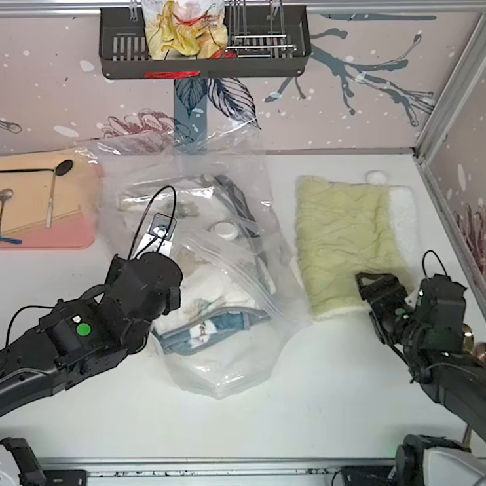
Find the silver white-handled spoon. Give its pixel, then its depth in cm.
(61, 169), 119.4 cm
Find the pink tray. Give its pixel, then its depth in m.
(54, 202), 1.130 m
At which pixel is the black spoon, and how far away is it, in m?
(65, 166), 1.194 m
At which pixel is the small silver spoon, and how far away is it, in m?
(4, 194), 1.154 m
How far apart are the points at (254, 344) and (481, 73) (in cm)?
77.6
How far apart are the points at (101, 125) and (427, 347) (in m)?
0.869
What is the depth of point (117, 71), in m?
0.940
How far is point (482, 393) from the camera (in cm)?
55.5
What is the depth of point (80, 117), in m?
1.199
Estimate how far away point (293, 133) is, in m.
1.235
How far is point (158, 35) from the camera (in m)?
0.904
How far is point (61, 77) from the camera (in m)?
1.126
